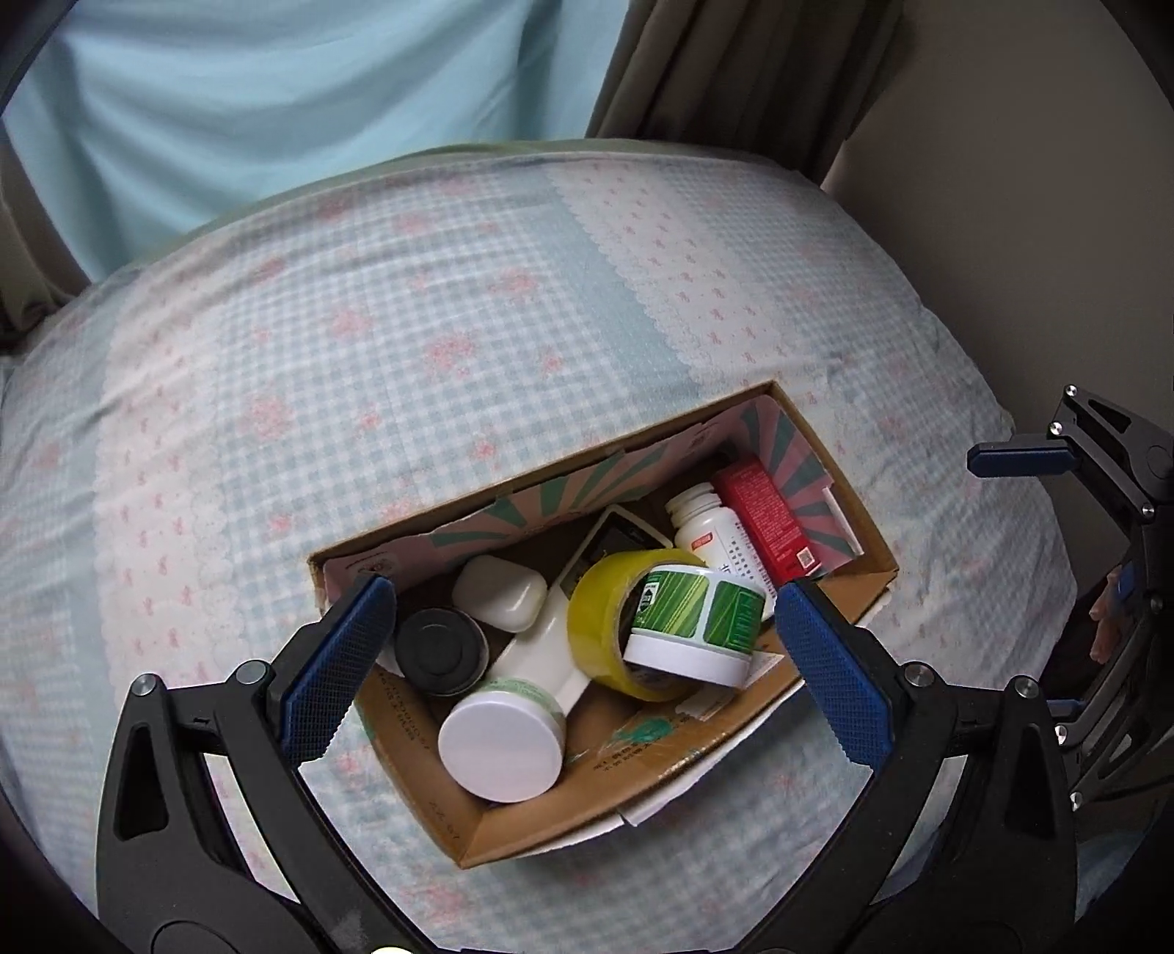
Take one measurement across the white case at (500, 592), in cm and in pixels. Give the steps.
Real size ≈ 5.6 cm
Endpoints: (458, 576), (541, 609)
Size in pixels = √((541 − 458)² + (609 − 576)²) = 89 px
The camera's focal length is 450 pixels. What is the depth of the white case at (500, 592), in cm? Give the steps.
Distance = focal length × real size / size in pixels = 450 × 5.6 / 89 = 28.3 cm
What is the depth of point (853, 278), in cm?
58.0
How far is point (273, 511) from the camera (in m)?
0.283
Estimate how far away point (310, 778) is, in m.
0.200
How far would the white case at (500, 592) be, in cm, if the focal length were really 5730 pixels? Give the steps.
Distance = focal length × real size / size in pixels = 5730 × 5.6 / 89 = 360.5 cm
